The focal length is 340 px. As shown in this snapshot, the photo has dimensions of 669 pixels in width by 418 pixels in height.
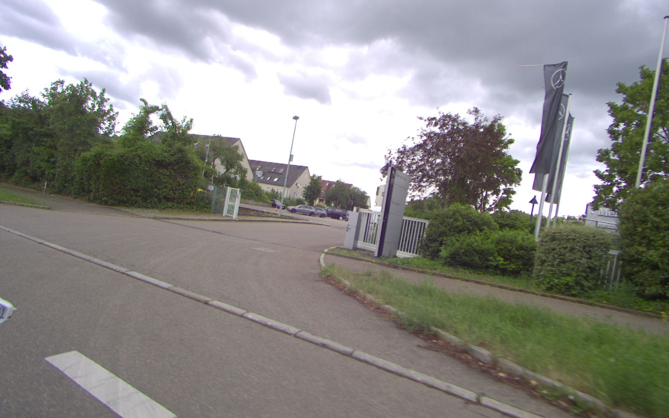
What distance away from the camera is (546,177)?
13.2m

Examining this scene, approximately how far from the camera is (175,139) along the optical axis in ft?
72.4

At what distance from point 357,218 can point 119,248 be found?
852cm

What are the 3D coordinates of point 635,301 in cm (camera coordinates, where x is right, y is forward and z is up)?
(705, 809, -187)

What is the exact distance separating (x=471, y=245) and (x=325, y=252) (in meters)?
4.85

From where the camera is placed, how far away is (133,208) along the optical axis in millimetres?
20195

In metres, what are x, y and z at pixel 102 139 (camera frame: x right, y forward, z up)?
(-14.82, 21.85, 4.84)

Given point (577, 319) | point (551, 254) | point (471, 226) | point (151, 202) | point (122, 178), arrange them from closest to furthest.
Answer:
point (577, 319) → point (551, 254) → point (471, 226) → point (122, 178) → point (151, 202)

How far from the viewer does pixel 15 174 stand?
26.0 m

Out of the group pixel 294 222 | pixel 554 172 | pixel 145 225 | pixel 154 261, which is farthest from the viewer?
pixel 294 222

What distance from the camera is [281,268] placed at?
8.54 metres

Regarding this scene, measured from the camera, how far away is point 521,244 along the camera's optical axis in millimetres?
10362

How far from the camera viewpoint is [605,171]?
1607 cm

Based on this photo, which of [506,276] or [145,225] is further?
[145,225]

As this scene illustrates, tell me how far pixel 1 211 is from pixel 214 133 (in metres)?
41.8

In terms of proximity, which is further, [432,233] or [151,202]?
[151,202]

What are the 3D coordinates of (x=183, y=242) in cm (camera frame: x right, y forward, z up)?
(-487, 1098, -74)

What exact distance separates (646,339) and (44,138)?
107 feet

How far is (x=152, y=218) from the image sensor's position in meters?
18.2

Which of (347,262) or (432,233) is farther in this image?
(432,233)

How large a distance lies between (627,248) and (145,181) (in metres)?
22.7

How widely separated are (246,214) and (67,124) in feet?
38.7

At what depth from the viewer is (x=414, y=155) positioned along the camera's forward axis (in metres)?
14.8
